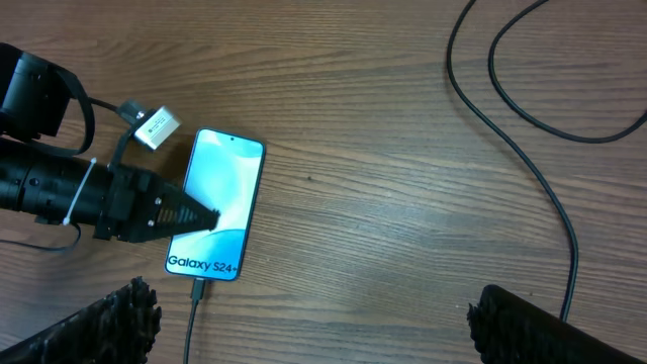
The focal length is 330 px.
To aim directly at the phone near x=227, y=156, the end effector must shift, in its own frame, down.
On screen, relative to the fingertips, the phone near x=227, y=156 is higher.
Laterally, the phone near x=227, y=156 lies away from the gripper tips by 10.8 centimetres left.
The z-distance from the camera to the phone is 37.5 centimetres.
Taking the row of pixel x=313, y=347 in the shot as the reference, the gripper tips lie above it.
